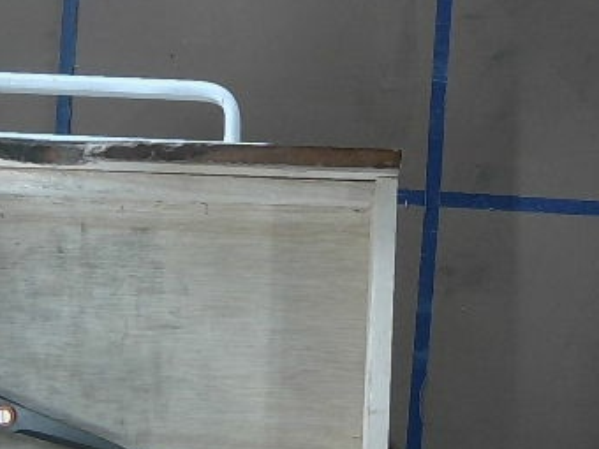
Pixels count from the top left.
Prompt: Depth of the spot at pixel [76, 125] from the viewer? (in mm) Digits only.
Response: 537

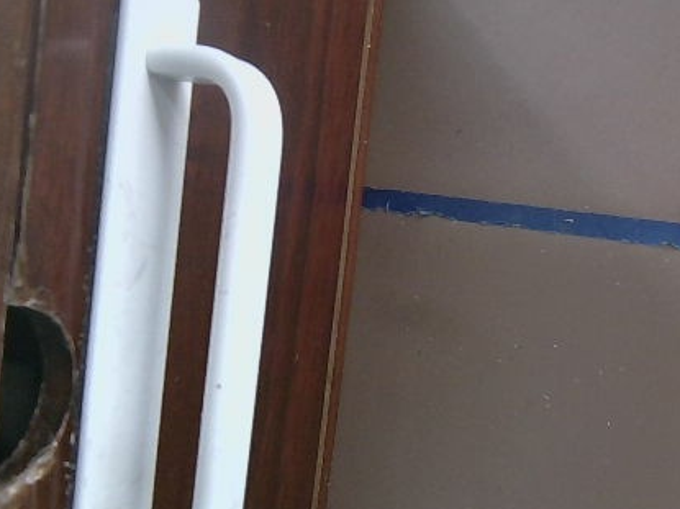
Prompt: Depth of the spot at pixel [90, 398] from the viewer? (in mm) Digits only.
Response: 179

